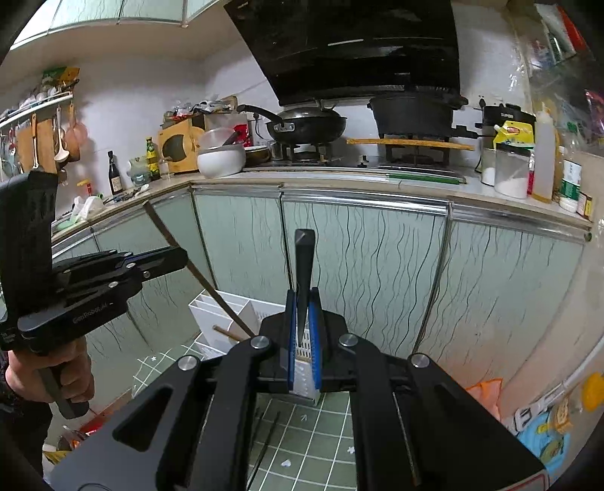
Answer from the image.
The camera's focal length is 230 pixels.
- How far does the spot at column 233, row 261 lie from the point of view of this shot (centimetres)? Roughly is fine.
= 90
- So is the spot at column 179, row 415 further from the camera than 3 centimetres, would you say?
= yes
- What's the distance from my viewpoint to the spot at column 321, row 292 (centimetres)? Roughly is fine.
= 72
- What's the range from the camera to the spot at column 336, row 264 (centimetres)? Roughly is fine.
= 65
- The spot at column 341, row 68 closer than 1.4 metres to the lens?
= yes
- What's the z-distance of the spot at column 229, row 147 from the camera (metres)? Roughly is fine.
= 0.74
